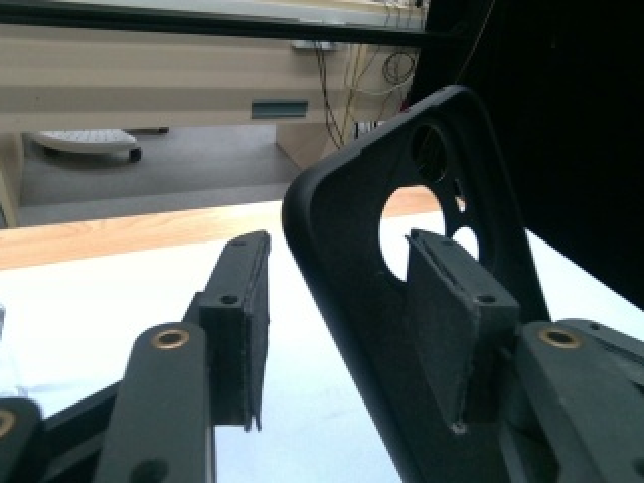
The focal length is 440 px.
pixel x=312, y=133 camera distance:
188.4 centimeters
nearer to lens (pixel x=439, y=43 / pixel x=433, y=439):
pixel x=433, y=439
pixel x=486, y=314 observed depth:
7.5 centimeters
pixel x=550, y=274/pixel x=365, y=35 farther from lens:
pixel x=365, y=35
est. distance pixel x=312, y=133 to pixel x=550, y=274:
150.6 centimeters
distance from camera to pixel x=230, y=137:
218.9 centimeters
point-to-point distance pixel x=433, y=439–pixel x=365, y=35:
121.9 centimeters
